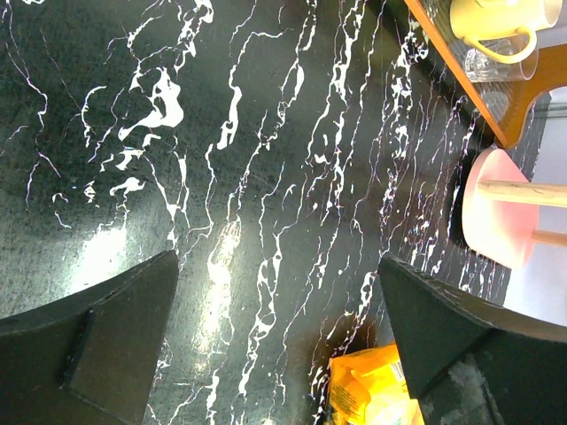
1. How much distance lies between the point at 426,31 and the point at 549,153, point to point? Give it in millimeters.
~690 mm
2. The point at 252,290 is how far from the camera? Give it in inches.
~12.5 in
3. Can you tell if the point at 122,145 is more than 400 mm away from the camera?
no
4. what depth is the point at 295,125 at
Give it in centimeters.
~32.1 cm
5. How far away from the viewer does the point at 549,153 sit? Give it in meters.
~0.867 m
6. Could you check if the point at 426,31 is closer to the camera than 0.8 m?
yes
